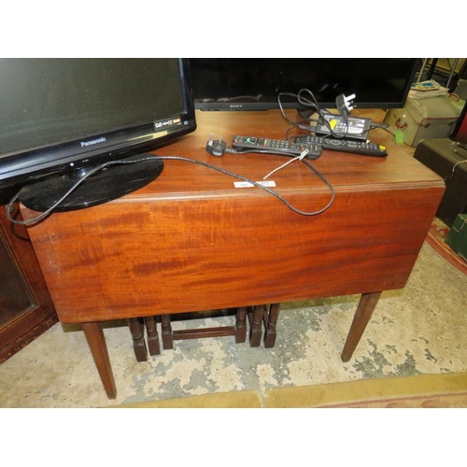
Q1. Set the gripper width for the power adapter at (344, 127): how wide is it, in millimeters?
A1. roughly 49 mm

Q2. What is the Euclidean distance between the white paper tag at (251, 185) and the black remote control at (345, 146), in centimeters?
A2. roughly 29 cm

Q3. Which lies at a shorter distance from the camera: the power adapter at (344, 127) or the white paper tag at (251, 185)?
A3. the white paper tag

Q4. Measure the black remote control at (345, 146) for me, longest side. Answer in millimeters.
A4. roughly 215 mm

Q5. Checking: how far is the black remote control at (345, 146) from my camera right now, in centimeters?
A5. roughly 105 cm

